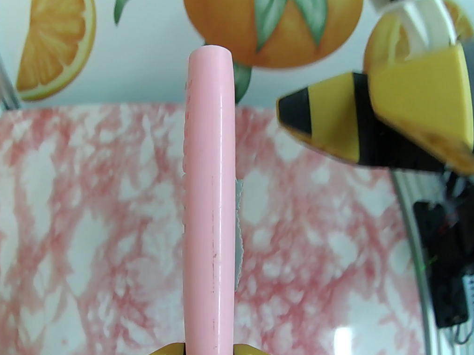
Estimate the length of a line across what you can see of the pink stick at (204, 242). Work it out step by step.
Physical size ≈ 1.2 cm
Opposite edges: (184, 242), (234, 242)
Apparent size = 234 - 184 = 50 px
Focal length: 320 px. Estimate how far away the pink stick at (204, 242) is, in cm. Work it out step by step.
Depth = focal length × physical size / apparent size = 320 × 1.2 / 50 = 7.7 cm
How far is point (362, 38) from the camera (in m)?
0.407
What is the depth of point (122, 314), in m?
0.318
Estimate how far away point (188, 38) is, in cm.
44.5
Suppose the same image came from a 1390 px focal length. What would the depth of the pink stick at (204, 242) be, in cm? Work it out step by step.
Depth = focal length × physical size / apparent size = 1390 × 1.2 / 50 = 33.4 cm
